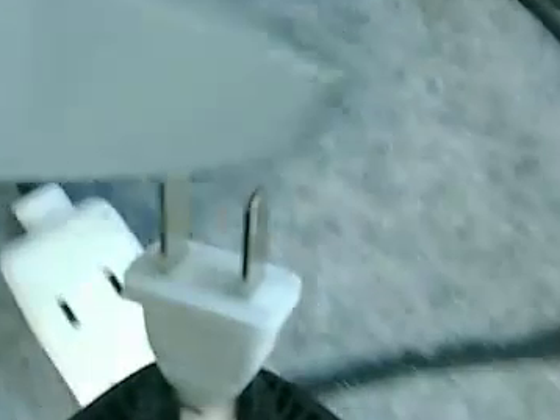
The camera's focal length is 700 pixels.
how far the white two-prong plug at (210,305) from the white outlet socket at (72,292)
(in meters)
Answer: Close to 0.066 m.
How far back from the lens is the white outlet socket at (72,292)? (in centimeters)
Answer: 15.5 cm.
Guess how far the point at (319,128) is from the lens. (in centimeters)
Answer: Around 18.5 cm.
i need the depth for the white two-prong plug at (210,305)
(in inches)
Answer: Depth: 3.9 in.
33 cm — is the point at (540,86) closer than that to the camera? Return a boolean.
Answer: True
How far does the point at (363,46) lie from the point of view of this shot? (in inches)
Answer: Its depth is about 7.4 in.
